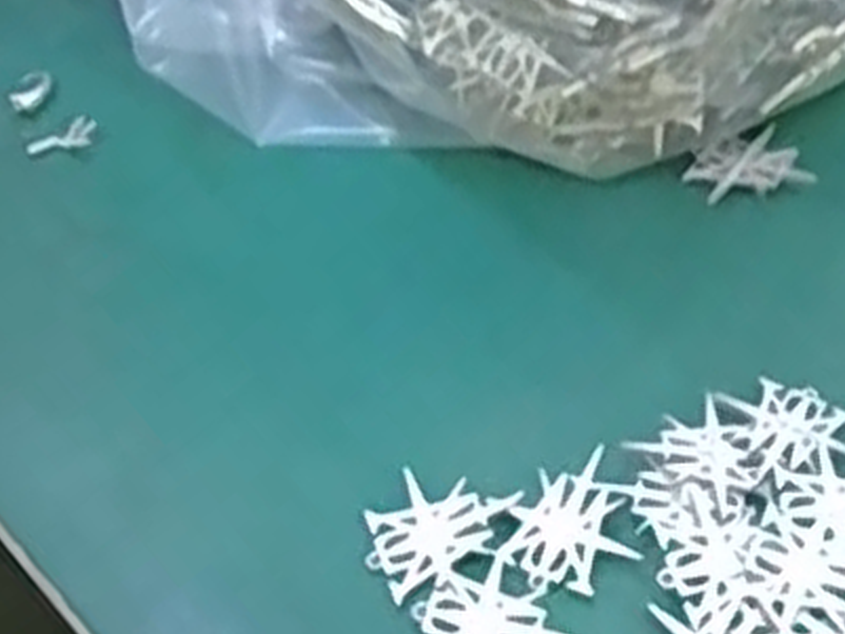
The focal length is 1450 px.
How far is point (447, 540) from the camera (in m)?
0.372
